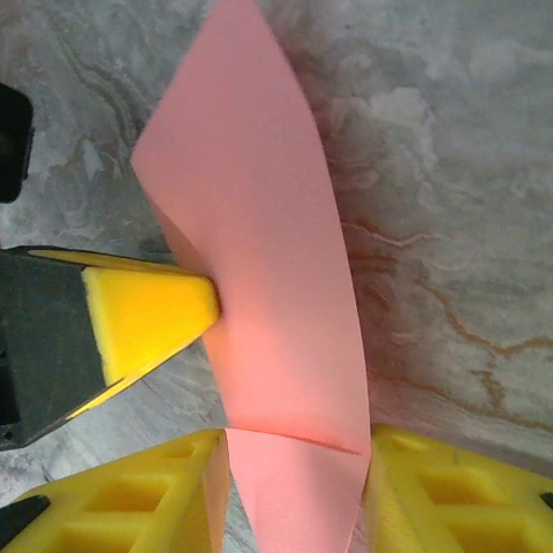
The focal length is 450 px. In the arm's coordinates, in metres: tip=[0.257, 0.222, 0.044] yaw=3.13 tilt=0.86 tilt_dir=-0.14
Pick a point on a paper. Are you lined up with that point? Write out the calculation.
Paper: pixel (230, 164)
Where the gripper would land if lowered straight down: (367, 402)
Gap right in the image ≈ -0.052 m
Gap up in the image ≈ 0.052 m
Image right, in the arm's axes = (cos(yaw), sin(yaw)) = (cos(3.13), sin(3.13)) = (-1.000, 0.012)
Image up, in the arm's axes = (-sin(yaw), cos(yaw)) = (-0.012, -1.000)
Move = gap right · image right + gap up · image up = -0.052 · (-1.000, 0.012) + 0.052 · (-0.012, -1.000) = (0.051, -0.053) m
Goal = tip + move = (0.257, 0.222) + (0.051, -0.053) = (0.308, 0.169) m
Distance to move = √(0.051² + (-0.053)²) = 0.074 m
Lined up (within 0.02 m)? 0.074 ≥ 0.02, so no
